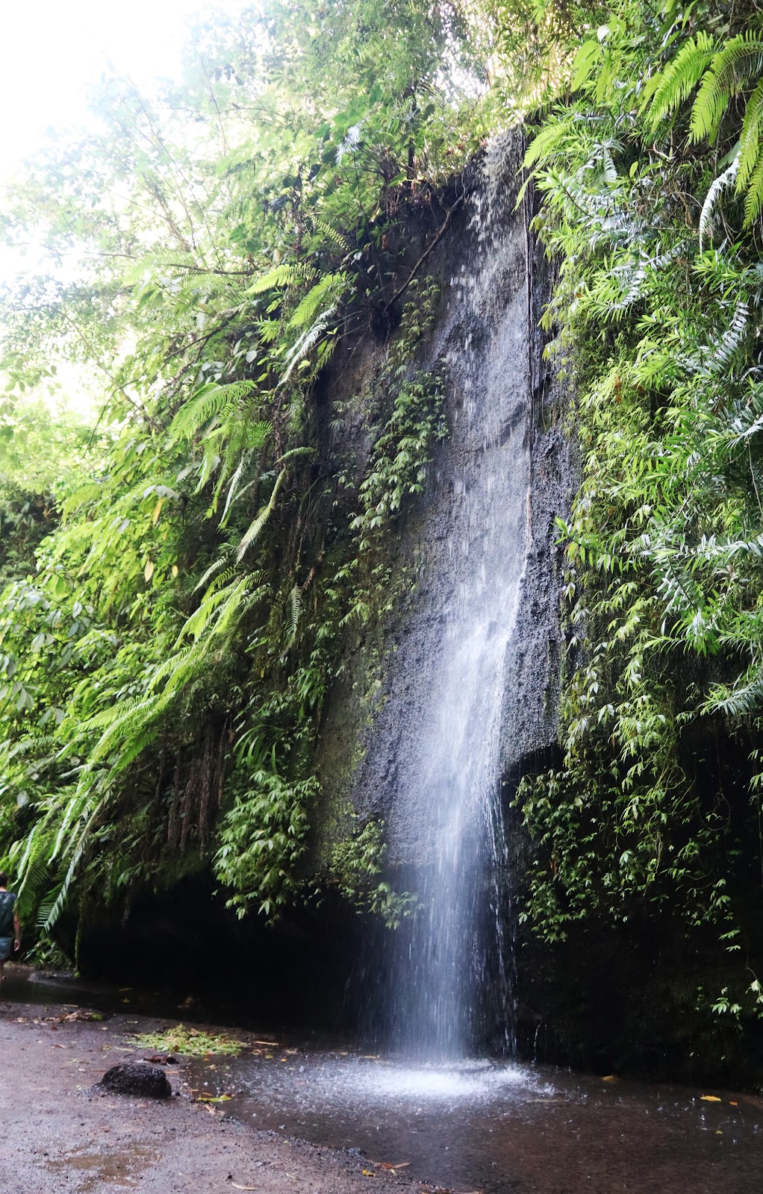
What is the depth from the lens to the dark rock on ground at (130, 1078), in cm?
382.4
